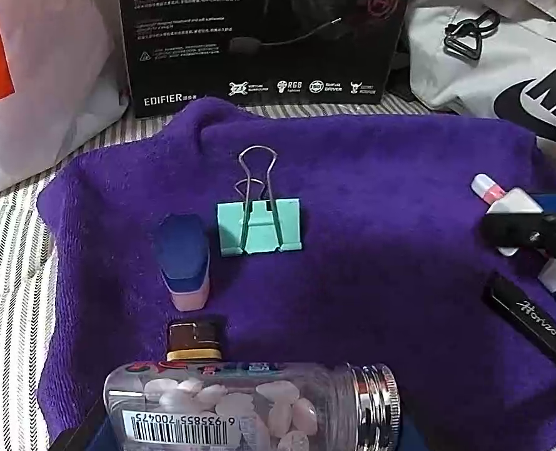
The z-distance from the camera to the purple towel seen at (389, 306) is 18.2 cm.
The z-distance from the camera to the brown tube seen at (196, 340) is 15.1 cm.
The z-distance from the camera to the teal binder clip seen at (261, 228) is 19.1 cm.
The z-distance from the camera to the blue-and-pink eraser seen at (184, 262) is 14.8 cm.
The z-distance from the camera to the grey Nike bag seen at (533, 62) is 24.1 cm.
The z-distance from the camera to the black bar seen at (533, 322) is 17.2 cm.
